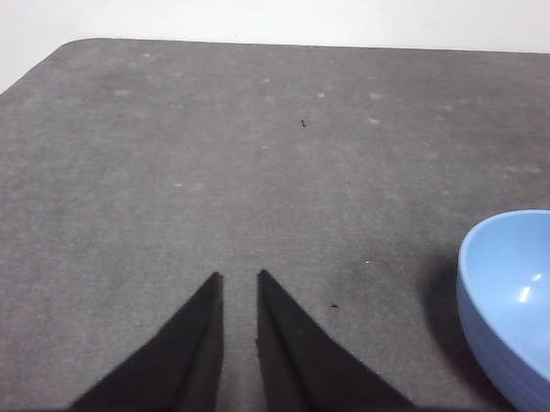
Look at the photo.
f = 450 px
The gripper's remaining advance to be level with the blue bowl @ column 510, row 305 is 11.6 centimetres.
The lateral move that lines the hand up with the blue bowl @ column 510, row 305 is 15.6 centimetres right.
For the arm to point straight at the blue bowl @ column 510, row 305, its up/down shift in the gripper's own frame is 9.2 centimetres down.
